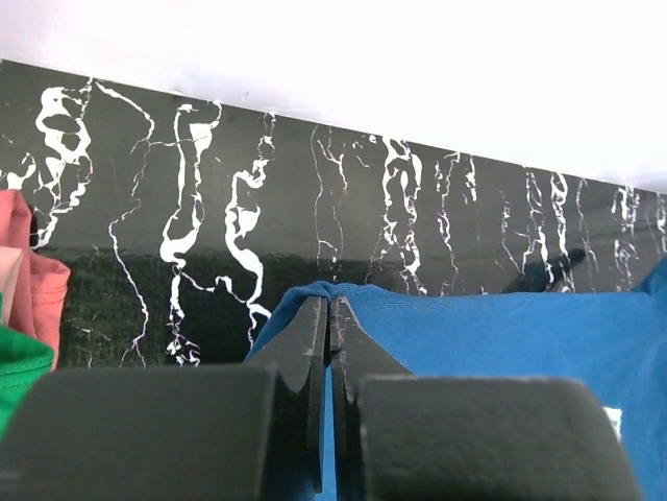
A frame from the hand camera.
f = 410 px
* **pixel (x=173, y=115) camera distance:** 0.258m
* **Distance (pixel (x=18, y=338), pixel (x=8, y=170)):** 0.095m
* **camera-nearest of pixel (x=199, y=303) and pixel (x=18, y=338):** pixel (x=18, y=338)
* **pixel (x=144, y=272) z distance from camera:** 0.238m
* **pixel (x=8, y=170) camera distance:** 0.213m
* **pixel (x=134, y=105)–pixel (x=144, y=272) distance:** 0.103m
